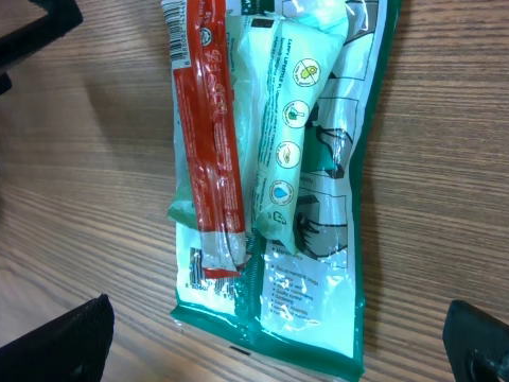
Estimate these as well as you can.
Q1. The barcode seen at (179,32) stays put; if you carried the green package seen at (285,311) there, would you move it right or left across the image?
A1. left

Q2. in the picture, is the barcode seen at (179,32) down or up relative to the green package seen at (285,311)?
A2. up

